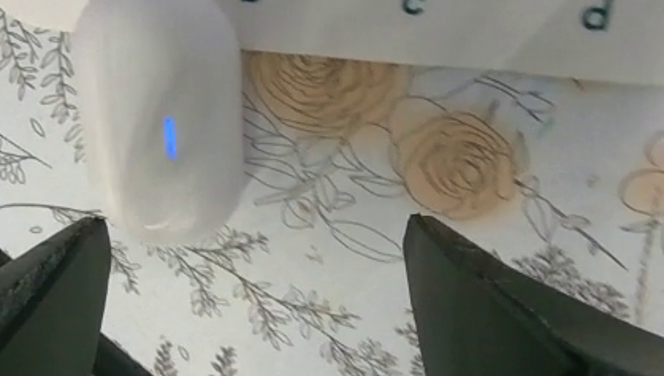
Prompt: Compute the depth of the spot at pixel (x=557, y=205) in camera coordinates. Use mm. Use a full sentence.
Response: Relative to the camera, the spot at pixel (x=557, y=205) sits at a depth of 166 mm.

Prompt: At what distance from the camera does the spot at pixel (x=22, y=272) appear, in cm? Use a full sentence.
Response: The distance between the lens and the spot at pixel (x=22, y=272) is 11 cm.

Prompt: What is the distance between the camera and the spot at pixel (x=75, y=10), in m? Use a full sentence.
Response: Relative to the camera, the spot at pixel (x=75, y=10) sits at a depth of 0.17 m.

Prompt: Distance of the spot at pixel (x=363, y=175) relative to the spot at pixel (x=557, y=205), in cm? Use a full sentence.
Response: As the crow flies, the spot at pixel (x=557, y=205) to the spot at pixel (x=363, y=175) is 5 cm.

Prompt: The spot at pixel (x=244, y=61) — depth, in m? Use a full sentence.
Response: The z-distance from the camera to the spot at pixel (x=244, y=61) is 0.17 m.

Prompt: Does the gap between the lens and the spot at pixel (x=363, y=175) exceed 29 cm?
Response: no

